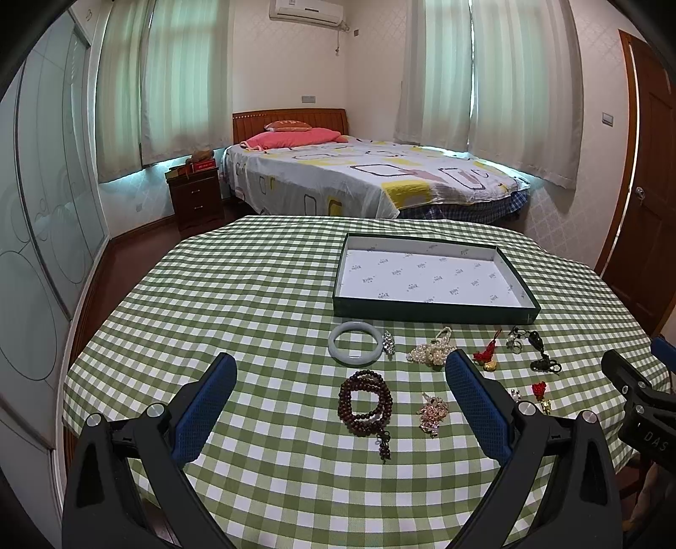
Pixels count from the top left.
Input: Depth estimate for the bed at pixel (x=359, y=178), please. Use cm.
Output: I'd estimate 80.2 cm.
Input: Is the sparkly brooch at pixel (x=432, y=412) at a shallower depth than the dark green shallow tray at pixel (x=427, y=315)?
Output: yes
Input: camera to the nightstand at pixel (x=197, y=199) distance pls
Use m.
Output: That's 1.873 m.
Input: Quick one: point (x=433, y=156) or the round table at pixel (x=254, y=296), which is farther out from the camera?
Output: It would be point (x=433, y=156).
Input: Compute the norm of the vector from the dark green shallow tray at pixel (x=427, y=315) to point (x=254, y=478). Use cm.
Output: Approximately 29.1 cm.
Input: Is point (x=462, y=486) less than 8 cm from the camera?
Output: no
